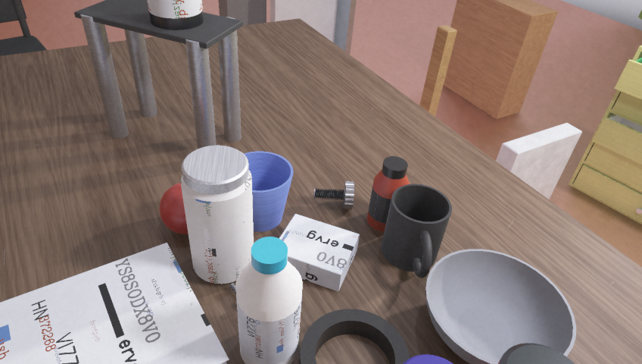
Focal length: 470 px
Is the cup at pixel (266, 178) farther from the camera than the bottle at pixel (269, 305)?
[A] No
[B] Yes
B
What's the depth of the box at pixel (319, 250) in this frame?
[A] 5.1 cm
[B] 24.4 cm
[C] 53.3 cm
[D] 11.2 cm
C
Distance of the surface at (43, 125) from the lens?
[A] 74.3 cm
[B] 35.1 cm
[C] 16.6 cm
A
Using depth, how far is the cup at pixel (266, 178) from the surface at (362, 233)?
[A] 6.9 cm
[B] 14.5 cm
B
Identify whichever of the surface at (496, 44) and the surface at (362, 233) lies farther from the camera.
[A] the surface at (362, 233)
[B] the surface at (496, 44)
B
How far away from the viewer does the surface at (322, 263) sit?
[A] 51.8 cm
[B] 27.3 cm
A
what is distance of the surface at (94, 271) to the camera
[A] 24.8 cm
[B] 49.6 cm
B
